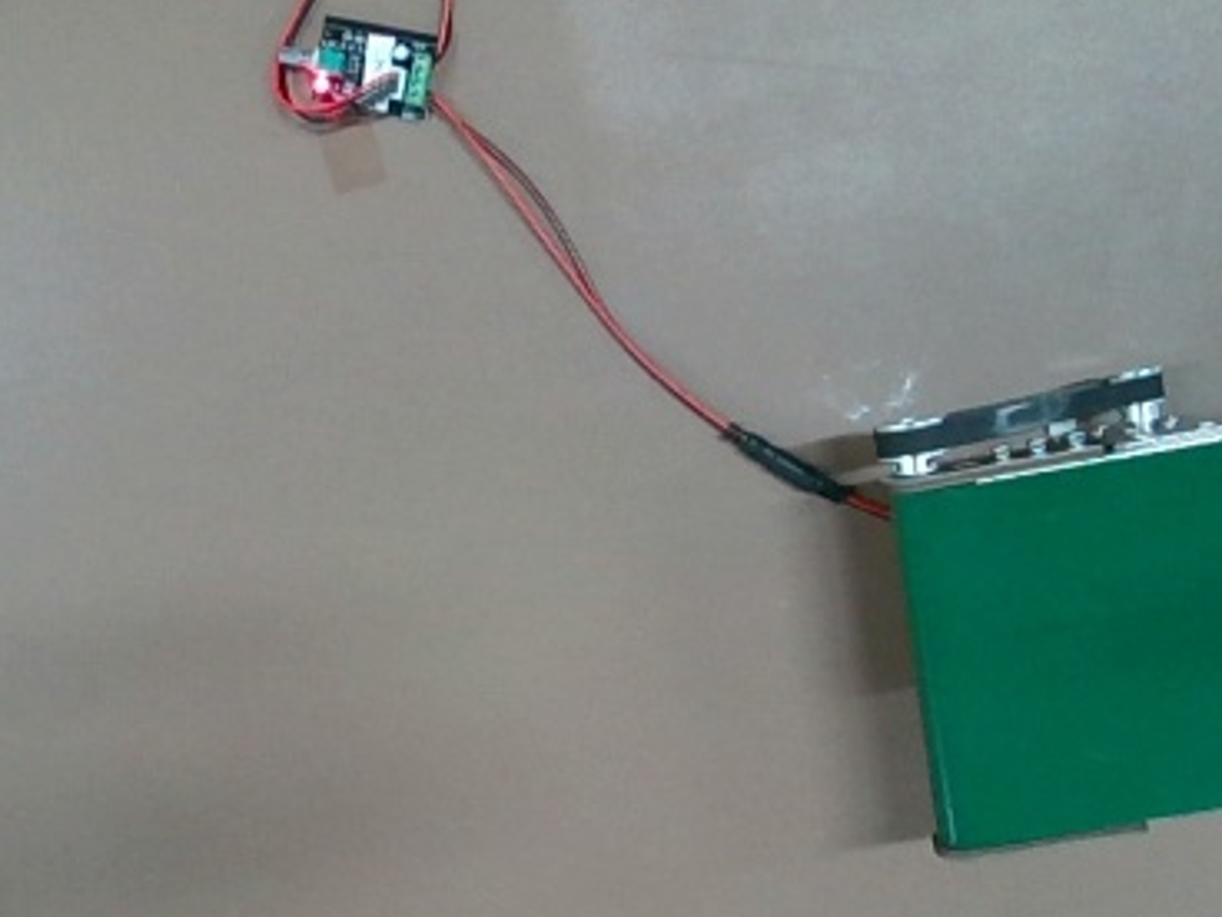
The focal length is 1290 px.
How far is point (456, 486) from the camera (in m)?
0.58
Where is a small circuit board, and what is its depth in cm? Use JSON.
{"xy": [373, 58], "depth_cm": 53.7}
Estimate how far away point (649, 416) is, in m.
0.57
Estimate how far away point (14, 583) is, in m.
0.59
